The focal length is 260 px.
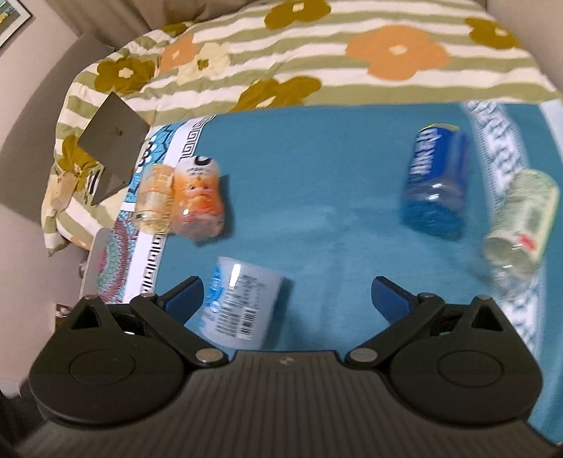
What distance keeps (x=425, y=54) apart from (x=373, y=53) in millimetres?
148

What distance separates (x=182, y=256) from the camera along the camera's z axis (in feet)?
1.036

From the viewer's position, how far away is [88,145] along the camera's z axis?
56.2 centimetres

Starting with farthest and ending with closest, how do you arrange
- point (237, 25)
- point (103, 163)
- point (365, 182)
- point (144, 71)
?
point (144, 71)
point (237, 25)
point (103, 163)
point (365, 182)

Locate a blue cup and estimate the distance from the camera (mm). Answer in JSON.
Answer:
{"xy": [435, 180], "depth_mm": 188}

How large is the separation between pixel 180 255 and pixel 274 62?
662mm

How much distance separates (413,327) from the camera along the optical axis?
6.6cm

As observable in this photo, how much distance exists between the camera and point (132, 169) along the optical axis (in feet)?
2.344

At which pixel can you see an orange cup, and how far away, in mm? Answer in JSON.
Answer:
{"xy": [199, 201], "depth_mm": 269}

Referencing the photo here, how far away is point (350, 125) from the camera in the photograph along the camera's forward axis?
30.8 centimetres

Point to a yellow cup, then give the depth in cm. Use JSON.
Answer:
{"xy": [155, 199], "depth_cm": 29.8}

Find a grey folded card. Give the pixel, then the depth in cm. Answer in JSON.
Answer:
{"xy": [113, 141], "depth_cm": 66.0}

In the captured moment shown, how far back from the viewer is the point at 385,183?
0.870ft

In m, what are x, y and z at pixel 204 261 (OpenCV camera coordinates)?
(-0.096, 0.054, 0.303)

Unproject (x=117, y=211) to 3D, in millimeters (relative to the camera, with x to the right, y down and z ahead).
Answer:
(-504, -16, 678)

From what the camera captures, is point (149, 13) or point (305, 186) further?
point (149, 13)

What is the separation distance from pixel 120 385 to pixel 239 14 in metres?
1.280

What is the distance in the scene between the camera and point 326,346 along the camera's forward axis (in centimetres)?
22.6

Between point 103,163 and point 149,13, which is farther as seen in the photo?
point 149,13

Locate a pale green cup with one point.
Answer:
(521, 226)

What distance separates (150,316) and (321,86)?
659 mm

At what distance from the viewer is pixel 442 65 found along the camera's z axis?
51.0 centimetres
